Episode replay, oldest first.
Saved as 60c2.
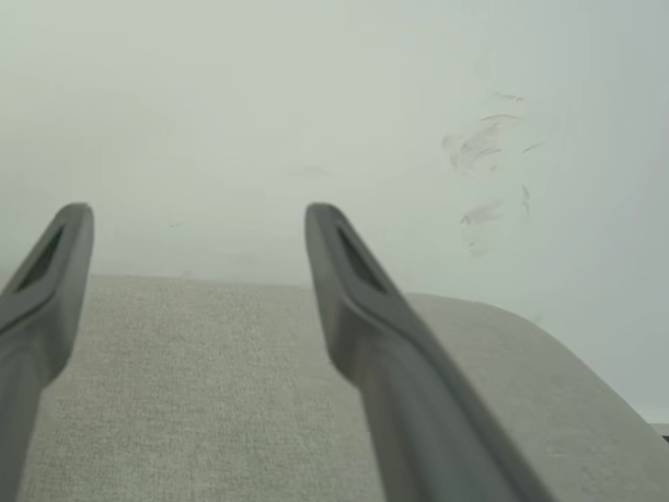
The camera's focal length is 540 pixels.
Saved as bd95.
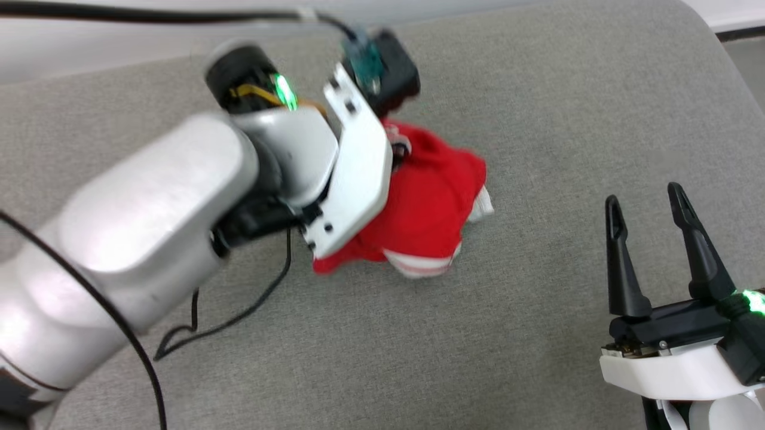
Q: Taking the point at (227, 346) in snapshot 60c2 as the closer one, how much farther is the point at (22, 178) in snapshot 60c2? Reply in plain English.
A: The front-to-back separation from the point at (227, 346) in snapshot 60c2 back to the point at (22, 178) in snapshot 60c2 is 16.6cm.
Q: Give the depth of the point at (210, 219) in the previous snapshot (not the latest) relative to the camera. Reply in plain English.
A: Along the camera's viewing axis, the point at (210, 219) in the previous snapshot (not the latest) is 64.4cm out.
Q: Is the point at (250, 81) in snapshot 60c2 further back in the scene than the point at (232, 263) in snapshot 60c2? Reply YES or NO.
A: NO
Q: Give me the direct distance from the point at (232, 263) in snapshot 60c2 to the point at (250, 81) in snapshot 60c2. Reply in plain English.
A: Measured point to point, the point at (232, 263) in snapshot 60c2 and the point at (250, 81) in snapshot 60c2 are 23.1cm apart.
